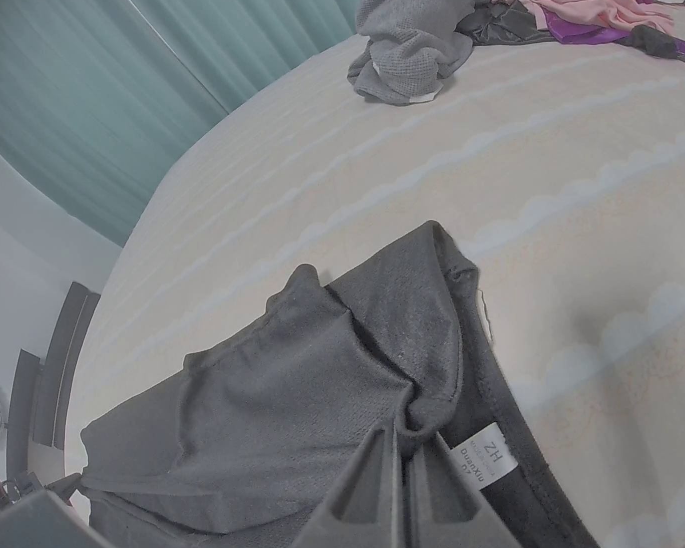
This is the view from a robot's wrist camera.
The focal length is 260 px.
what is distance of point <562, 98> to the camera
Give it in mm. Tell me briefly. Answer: Roughly 140 mm.
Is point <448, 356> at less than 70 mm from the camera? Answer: no
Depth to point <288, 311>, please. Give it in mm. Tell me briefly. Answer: Point <288, 311> sits about 148 mm away.
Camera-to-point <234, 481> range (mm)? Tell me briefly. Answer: Point <234, 481> sits about 122 mm away.
